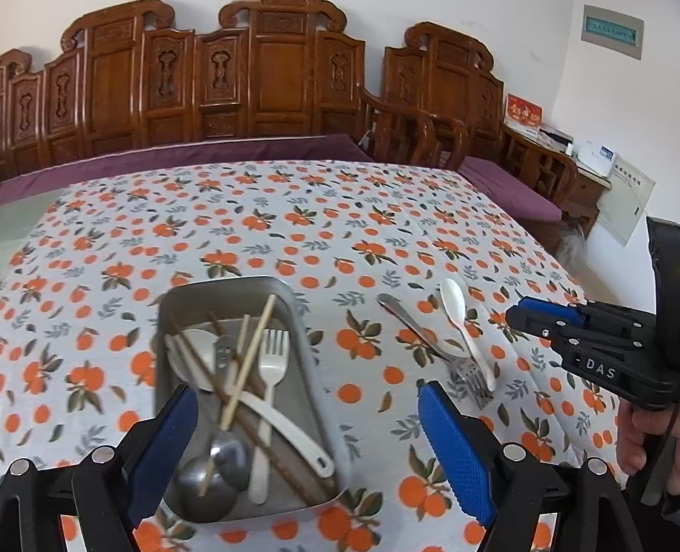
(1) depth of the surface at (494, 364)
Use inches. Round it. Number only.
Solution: 13
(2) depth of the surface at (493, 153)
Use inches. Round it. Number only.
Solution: 60
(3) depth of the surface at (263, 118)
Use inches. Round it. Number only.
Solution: 47
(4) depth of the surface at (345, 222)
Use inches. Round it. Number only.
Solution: 20
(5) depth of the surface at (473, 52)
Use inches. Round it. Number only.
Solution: 50
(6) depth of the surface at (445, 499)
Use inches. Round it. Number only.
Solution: 8
